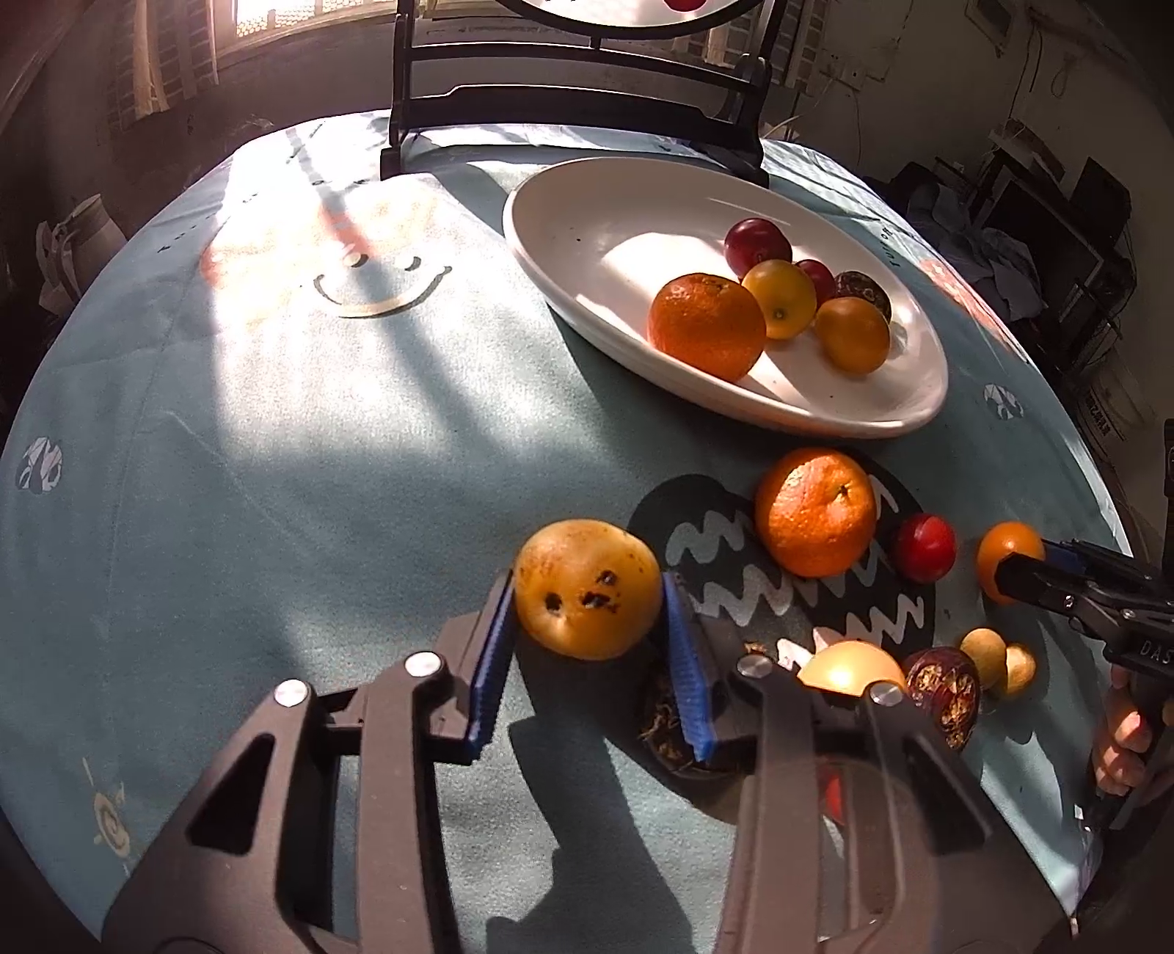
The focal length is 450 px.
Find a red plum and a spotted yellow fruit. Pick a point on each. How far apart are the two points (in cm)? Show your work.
Red plum: at (926, 547), depth ≈ 13.7 cm
Spotted yellow fruit: at (587, 587), depth ≈ 10.1 cm
Difference in the image plane ≈ 13.2 cm
Depth difference = 13.7 − 10.1 = 3.6 cm
Distance = √(difference in the image plane² + depth difference²) = √(13.2² + 3.6²) = 13.7 cm
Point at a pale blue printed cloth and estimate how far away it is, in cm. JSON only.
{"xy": [293, 439], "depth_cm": 13.9}
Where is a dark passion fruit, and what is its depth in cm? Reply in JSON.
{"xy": [942, 690], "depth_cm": 10.1}
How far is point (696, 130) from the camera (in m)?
0.36
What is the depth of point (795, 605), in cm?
13.9
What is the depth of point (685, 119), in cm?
35.2
